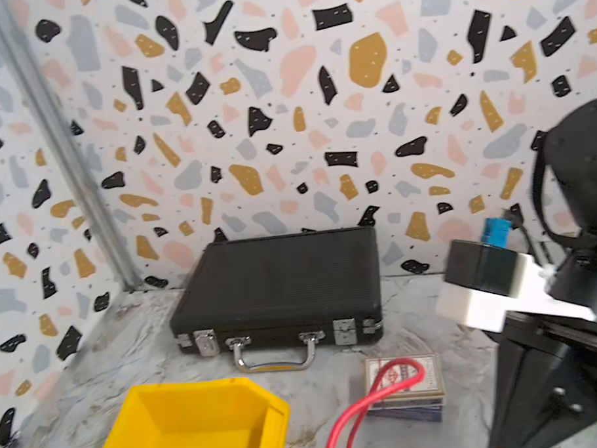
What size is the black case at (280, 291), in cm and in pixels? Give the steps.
Actual span ≈ 29.1 cm
Edges: (182, 298), (380, 284)
Span in pixels = √((380 − 182)² + (298 − 284)²) = 198 px
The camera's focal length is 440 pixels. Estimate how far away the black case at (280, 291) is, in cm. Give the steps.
Depth = focal length × actual span / span in pixels = 440 × 29.1 / 198 = 64.7 cm
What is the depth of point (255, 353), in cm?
62.8
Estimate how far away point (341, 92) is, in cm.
63.1
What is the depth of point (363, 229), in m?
0.726
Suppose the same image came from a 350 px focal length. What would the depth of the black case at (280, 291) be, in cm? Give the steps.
Depth = focal length × actual span / span in pixels = 350 × 29.1 / 198 = 51.4 cm
